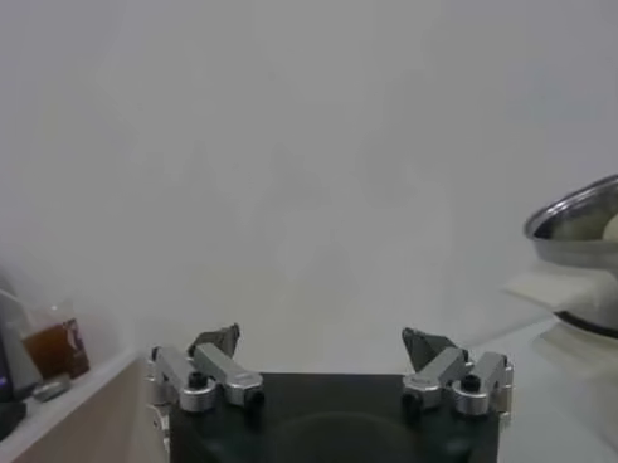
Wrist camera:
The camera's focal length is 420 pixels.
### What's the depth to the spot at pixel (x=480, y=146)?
25.4 inches

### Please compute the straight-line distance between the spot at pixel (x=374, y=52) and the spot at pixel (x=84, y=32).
18.4 inches

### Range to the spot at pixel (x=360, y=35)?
25.2 inches

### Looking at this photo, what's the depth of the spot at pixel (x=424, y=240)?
26.3 inches

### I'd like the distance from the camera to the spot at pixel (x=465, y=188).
25.7 inches

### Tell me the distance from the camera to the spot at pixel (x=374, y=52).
25.2 inches

